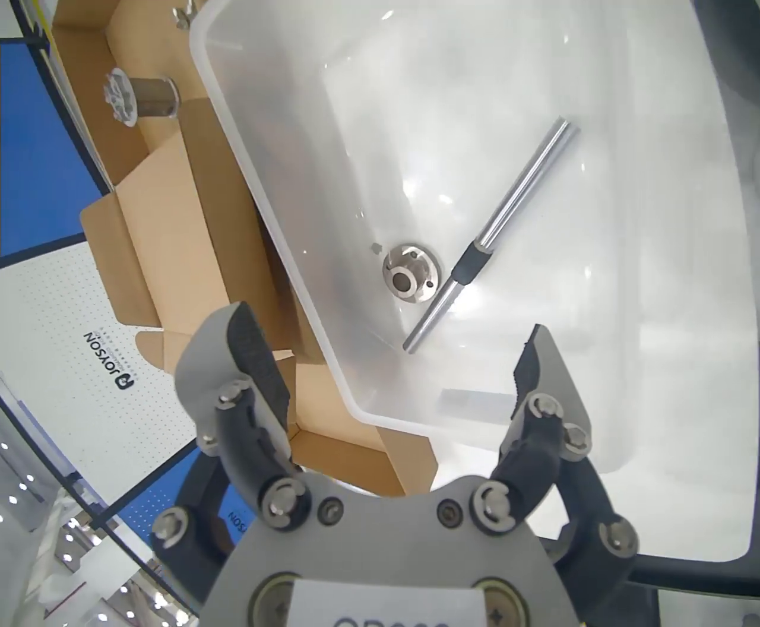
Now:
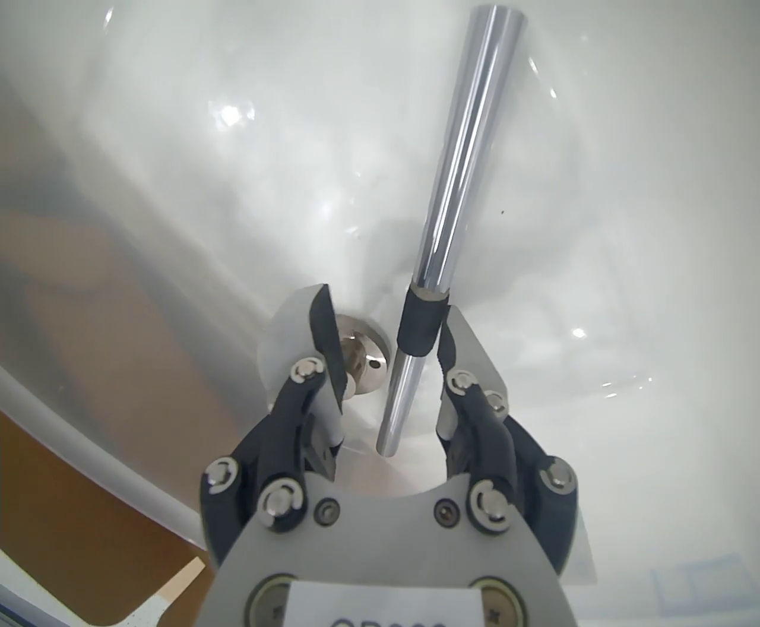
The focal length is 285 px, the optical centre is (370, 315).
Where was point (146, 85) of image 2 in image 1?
[363, 74]
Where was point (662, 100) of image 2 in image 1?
[644, 191]
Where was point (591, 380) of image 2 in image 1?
hidden
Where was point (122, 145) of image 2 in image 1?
[329, 101]
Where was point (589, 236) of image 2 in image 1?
[577, 256]
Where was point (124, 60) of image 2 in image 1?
[356, 54]
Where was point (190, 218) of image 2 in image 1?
[347, 160]
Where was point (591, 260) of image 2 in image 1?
[574, 271]
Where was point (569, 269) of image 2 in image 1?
[560, 273]
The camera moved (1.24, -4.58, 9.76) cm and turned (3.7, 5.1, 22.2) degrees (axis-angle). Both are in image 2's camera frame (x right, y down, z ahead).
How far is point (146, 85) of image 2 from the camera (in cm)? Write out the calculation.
In image 1: (363, 74)
Lens distortion: too large to triangulate
Depth by eye ≈ 12.2 cm
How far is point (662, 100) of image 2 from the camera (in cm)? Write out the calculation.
In image 1: (644, 191)
Lens distortion: too large to triangulate
Depth by eye ≈ 9.0 cm
